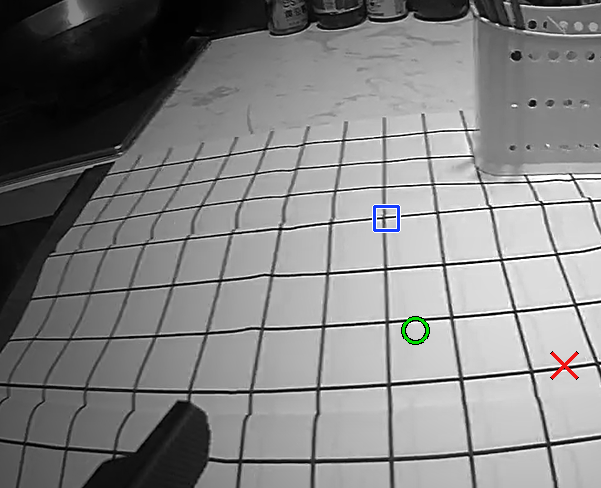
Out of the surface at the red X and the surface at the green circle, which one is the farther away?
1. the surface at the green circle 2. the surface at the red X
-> 1.
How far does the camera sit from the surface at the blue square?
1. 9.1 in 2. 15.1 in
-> 2.
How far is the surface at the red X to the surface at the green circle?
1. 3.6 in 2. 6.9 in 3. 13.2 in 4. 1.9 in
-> 1.
